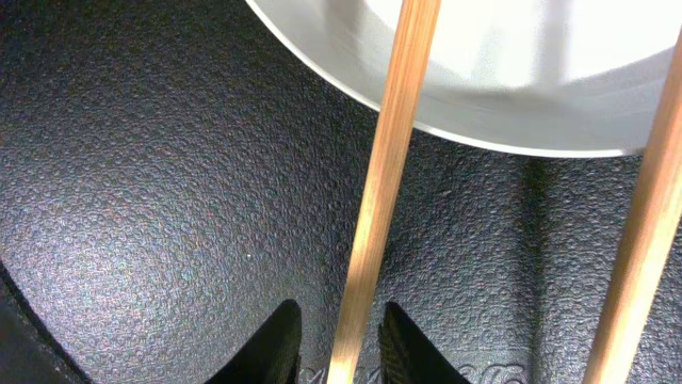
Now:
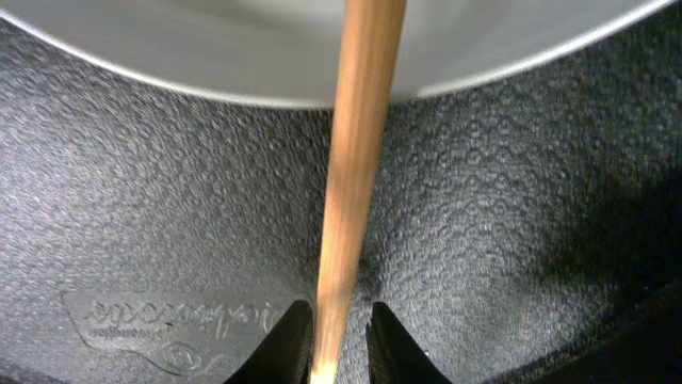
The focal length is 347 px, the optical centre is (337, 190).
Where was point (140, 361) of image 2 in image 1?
out of view
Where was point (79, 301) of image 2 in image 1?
hidden
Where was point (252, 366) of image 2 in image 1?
on the gripper
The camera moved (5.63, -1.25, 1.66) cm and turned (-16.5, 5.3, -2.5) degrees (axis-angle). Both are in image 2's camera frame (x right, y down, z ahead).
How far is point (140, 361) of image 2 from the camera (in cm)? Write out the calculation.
Same point in image 1: out of view, so can't triangulate
Depth ≈ 12.5 cm
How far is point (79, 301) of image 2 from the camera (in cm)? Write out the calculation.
Same point in image 1: hidden, so can't triangulate
Depth ≈ 11.5 cm
